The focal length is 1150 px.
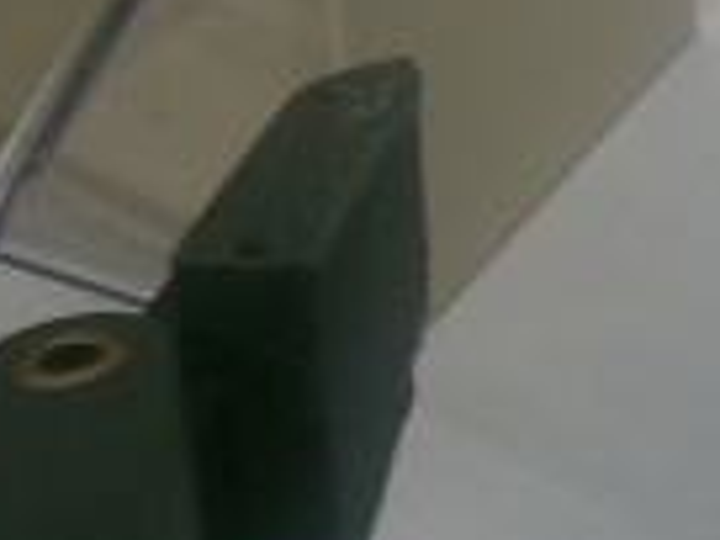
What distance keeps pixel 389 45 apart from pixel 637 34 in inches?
3.35

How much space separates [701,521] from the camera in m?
0.195

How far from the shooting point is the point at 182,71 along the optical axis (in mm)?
317

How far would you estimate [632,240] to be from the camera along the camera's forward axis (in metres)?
0.241

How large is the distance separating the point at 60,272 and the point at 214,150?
44mm

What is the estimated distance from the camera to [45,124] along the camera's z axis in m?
0.167

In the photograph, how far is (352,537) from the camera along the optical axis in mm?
85

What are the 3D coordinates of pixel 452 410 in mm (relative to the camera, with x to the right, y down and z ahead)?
(19, 27, 225)

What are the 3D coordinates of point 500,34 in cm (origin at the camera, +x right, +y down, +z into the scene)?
(2.8, -4.6, 22.3)

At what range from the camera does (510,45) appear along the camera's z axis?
8.95 inches

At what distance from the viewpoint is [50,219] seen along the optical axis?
0.290 meters

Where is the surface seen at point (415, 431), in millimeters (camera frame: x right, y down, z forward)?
(12, 30, 224)

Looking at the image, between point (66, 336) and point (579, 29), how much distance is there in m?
0.184

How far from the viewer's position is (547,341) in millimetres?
230

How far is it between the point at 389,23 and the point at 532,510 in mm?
89

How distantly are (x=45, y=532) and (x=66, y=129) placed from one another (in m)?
0.110

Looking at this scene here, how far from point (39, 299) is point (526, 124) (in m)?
0.115

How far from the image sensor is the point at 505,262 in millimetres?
247
